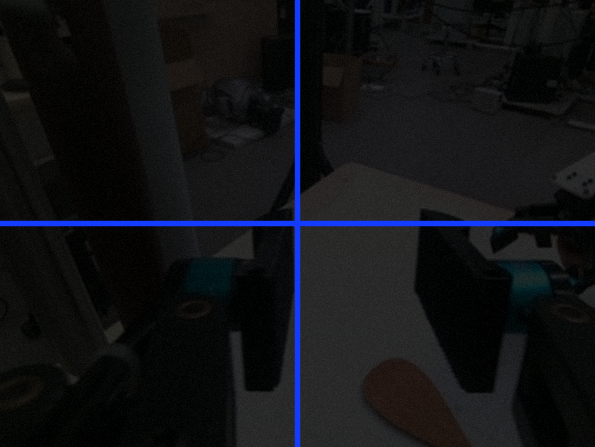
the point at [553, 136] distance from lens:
2.64 metres
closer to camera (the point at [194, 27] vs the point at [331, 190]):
The point at [331, 190]
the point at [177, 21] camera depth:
2.66 metres
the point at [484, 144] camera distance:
2.53 metres
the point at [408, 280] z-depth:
0.60 metres
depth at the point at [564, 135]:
2.66 metres
